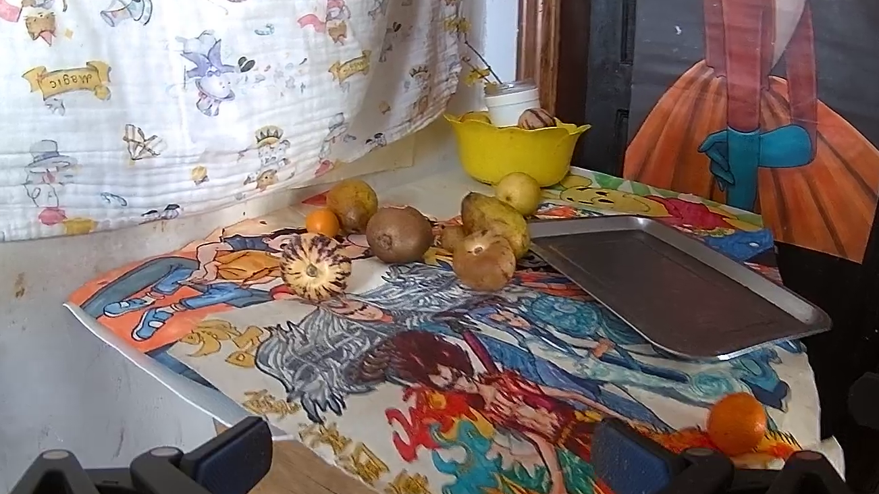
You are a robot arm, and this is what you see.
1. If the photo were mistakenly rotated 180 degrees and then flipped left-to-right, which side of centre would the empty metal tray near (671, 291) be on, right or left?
Right.
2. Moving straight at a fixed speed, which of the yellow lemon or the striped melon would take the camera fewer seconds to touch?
The striped melon.
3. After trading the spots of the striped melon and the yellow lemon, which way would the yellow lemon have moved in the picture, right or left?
Left.
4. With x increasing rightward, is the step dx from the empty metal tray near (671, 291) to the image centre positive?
No.
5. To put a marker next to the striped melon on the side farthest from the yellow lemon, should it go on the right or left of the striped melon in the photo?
Left.
